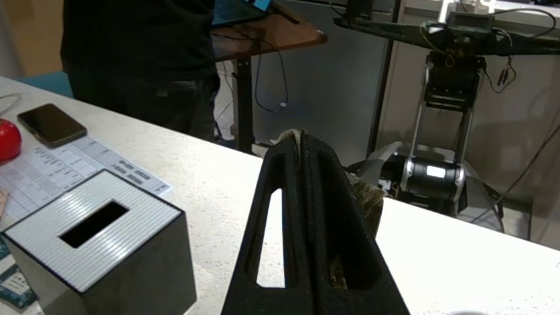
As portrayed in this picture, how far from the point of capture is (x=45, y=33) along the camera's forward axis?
288.4 centimetres

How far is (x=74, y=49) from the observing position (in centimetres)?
100.3

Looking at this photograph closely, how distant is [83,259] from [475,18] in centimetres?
118.1

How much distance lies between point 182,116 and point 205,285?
563 mm

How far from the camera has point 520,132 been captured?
66.14 inches

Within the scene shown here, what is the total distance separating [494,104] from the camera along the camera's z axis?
1657mm

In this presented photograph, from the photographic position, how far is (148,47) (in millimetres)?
956

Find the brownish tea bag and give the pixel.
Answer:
(370, 207)

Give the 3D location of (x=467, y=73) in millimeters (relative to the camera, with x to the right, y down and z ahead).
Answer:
(552, -248, 1308)

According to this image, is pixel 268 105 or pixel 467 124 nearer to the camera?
pixel 467 124

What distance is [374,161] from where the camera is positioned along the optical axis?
1.765 m

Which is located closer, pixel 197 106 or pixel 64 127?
pixel 64 127

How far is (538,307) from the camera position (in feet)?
1.756

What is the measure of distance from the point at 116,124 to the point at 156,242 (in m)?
0.536

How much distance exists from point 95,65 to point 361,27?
2.749 feet

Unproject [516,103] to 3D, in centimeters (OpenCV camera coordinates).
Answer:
(87.1, -19.7, 162.8)

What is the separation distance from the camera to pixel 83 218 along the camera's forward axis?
1.451 ft

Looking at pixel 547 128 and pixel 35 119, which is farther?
pixel 547 128
